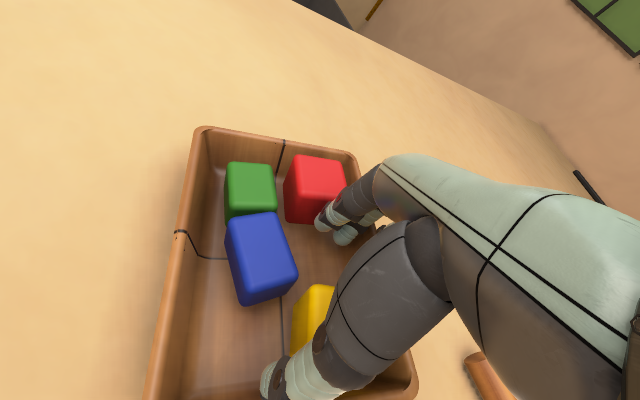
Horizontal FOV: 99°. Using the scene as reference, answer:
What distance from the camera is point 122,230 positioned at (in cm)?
21.2

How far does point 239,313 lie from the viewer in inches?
8.06

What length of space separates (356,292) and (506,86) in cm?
290.9

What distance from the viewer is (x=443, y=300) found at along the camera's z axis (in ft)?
0.28

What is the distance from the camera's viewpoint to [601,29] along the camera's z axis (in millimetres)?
1906

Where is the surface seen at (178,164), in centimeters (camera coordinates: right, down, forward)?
(-13.6, -3.4, 26.7)

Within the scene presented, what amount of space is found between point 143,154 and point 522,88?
9.313 feet

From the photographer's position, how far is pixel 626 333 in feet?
0.15

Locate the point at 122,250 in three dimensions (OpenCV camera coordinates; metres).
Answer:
(-0.147, 0.038, 0.206)

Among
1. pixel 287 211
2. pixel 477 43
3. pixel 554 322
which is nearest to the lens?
pixel 554 322

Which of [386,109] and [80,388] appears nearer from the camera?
[80,388]

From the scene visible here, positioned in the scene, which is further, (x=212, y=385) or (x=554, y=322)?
(x=212, y=385)

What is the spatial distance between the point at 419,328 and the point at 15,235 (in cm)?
24.4

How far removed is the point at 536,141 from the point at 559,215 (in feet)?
6.71

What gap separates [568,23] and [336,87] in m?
2.56

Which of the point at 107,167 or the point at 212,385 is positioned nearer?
the point at 212,385

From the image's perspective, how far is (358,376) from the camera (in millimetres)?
102

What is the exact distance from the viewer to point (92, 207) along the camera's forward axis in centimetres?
20.9

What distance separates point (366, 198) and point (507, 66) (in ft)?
9.45

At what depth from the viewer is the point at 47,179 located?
20.2 centimetres

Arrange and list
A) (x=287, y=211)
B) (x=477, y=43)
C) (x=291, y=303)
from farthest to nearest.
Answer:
(x=477, y=43), (x=287, y=211), (x=291, y=303)

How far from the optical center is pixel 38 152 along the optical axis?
0.681ft

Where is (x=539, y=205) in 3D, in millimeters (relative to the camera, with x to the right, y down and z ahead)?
(53, 1, 66)
